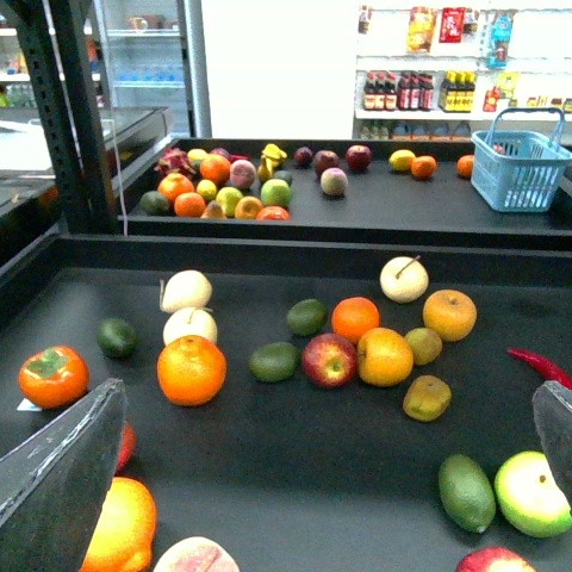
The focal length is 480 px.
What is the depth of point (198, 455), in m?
0.61
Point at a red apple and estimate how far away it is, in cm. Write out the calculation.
Position in the image: (328, 358)
Edges: (302, 360), (356, 360)
Apparent size = 356 - 302 = 54 px
Physical size ≈ 8.1 cm
Distance from the camera = focal length × physical size / apparent size = 480 × 8.1 / 54 = 72.0 cm
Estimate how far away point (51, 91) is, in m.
0.85
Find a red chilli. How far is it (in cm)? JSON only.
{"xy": [545, 366], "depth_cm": 73.9}
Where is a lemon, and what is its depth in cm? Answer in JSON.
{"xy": [402, 157], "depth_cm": 180.6}
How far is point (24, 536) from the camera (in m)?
0.07
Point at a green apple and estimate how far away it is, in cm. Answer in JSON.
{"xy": [532, 501], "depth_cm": 49.5}
